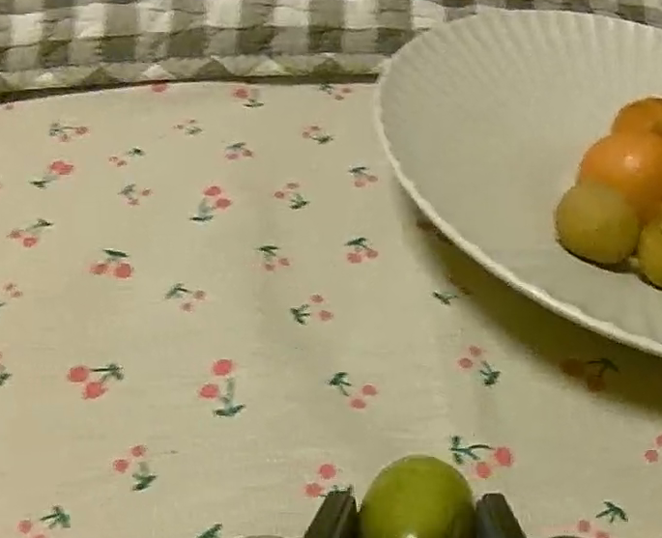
### Taking depth into account, what's the distance between pixel (206, 325) and pixel (437, 400)? Measure in centimetres.
Around 7.3 cm

### What's the spatial distance between pixel (158, 96) and pixel (516, 430)? Measure in centimetres.
Around 21.0 cm

### how about pixel (437, 400), is it farther than 8 cm from the camera
Yes

### Which of the two, pixel (206, 325) or pixel (606, 490), is further from the camera?
Pixel (206, 325)

### Quick one: depth of pixel (571, 211)? Measure in centimetres.
Around 22.1 cm

### Range to pixel (158, 96)? Measure in centimetres.
Around 30.8 cm

### Next, the distance between pixel (618, 99) and pixel (606, 490). Measure in centimetres.
Around 18.8 cm

